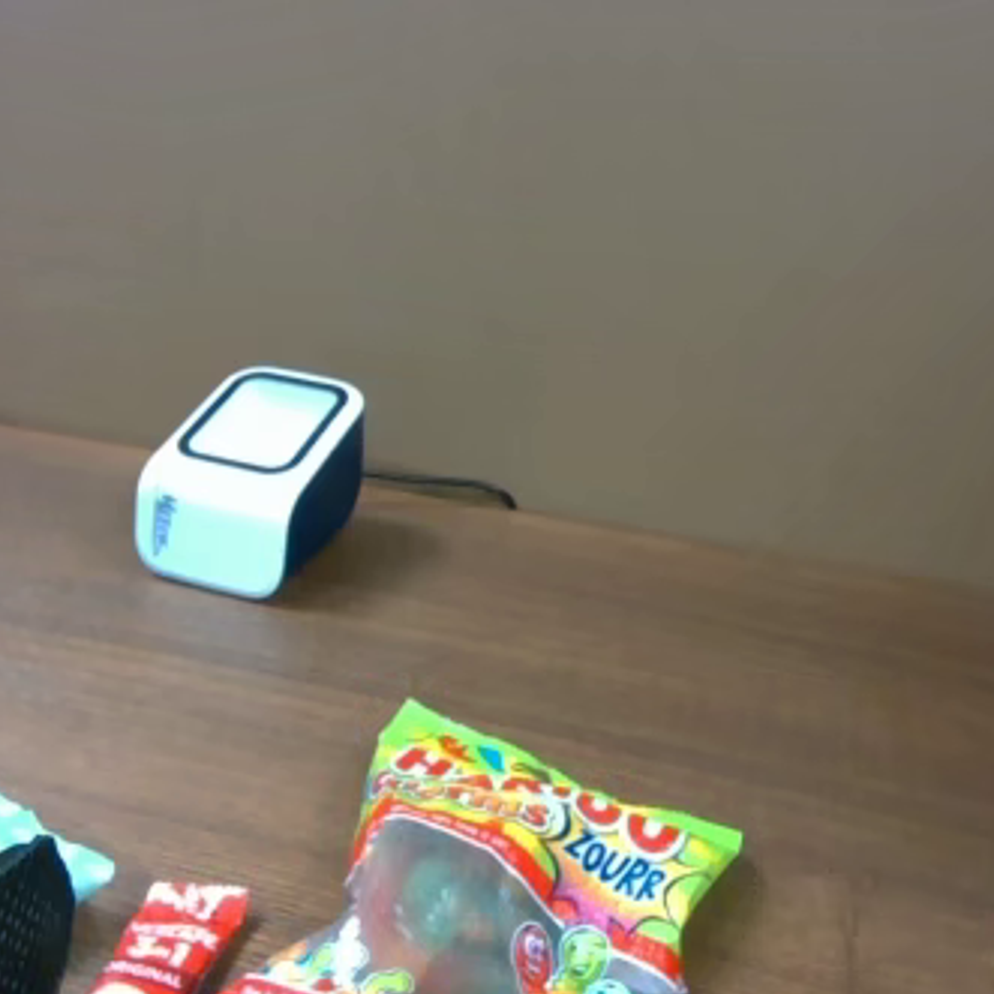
- Where's the white barcode scanner relative to the claw, left or right?
A. left B. right
- A. left
- The candy bag @ <490, 974> closer than 0.13m to the fingertips?
A. No B. Yes
- A. No
- How far to the left or right of where the gripper is pointing is the red stick sachet?
A. left: 0.110m B. right: 0.110m
- A. left: 0.110m
